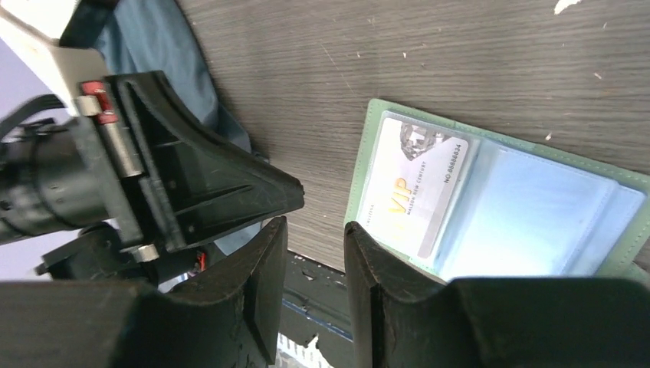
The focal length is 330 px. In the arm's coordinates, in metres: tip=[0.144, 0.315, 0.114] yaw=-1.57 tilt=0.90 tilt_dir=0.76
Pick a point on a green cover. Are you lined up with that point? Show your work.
Green cover: pixel (617, 267)
Going straight down, the gripper lands at: (411, 186)
Offset right in the picture ≈ 0.110 m
Offset up in the picture ≈ -0.025 m
Picture right, in the arm's axes = (cos(yaw), sin(yaw)) = (cos(-1.57), sin(-1.57)) = (0.001, -1.000)
Picture up, in the arm's axes = (-sin(yaw), cos(yaw)) = (1.000, 0.001)
Move = offset right × picture right + offset up × picture up = 0.110 × (0.001, -1.000) + (-0.025) × (1.000, 0.001) = (-0.025, -0.110) m
Target = tip + move = (0.144, 0.315) + (-0.025, -0.110) = (0.119, 0.205) m
Length of the move = √((-0.025)² + (-0.110)²) = 0.113 m
Lined up (within 0.02 m)? 0.113 ≥ 0.02, so no
